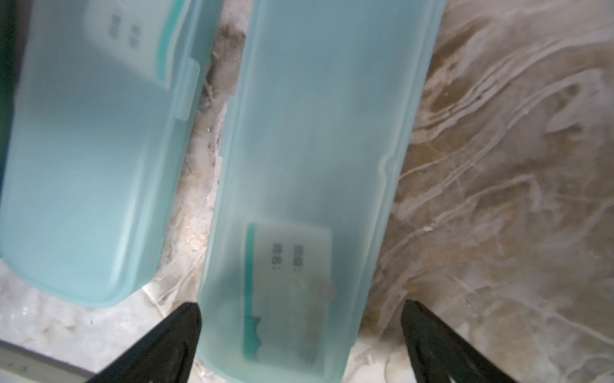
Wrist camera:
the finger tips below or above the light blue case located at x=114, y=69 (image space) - below
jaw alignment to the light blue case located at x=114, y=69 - 0.084 meters to the left, then 0.090 meters up
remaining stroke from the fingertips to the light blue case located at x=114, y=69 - 0.044 meters
